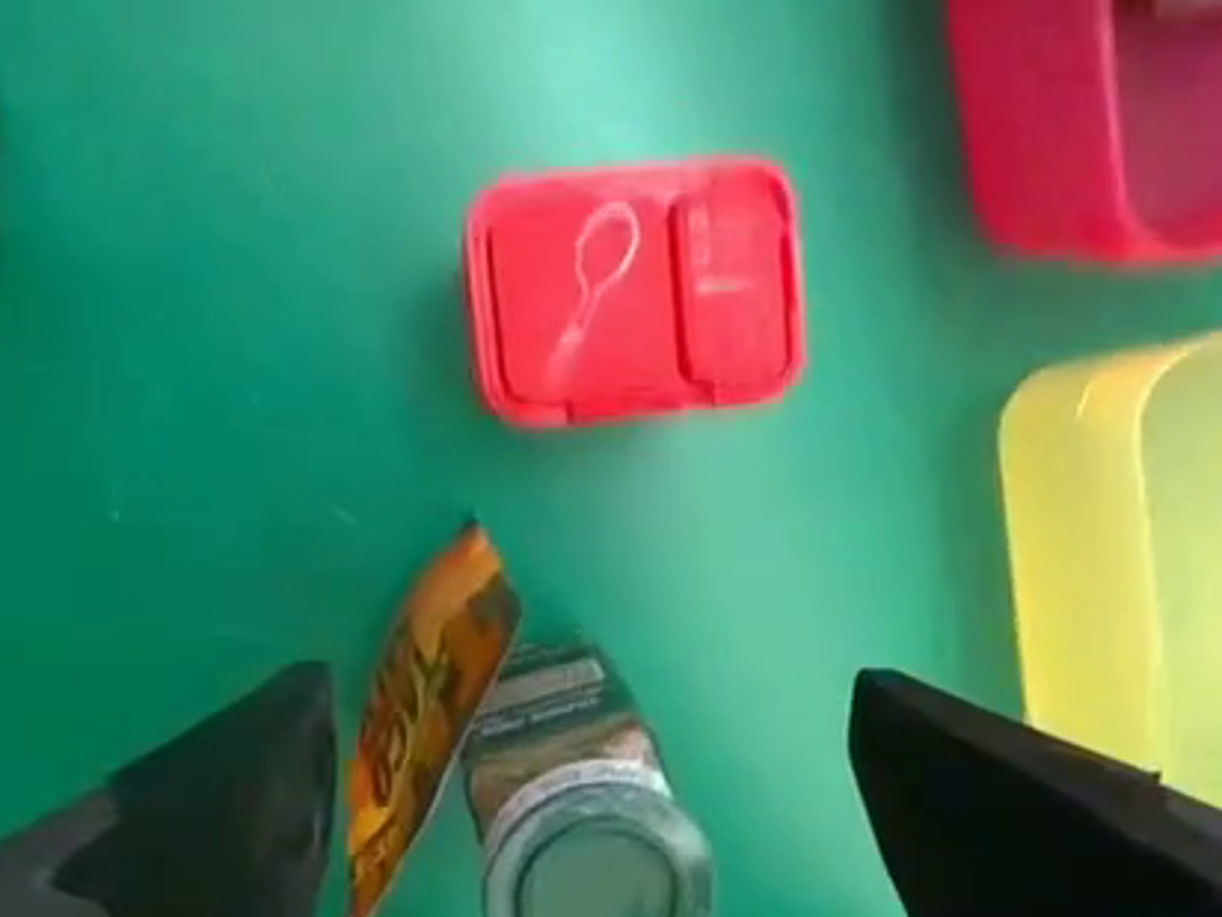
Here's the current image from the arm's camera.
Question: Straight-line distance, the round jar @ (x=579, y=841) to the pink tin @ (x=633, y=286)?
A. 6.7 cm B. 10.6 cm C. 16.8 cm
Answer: B

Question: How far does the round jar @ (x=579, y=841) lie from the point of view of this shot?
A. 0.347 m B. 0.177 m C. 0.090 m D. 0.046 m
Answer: B

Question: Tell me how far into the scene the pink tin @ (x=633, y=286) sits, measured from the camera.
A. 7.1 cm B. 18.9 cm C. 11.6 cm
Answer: B

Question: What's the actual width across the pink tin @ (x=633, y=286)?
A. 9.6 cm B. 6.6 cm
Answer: B

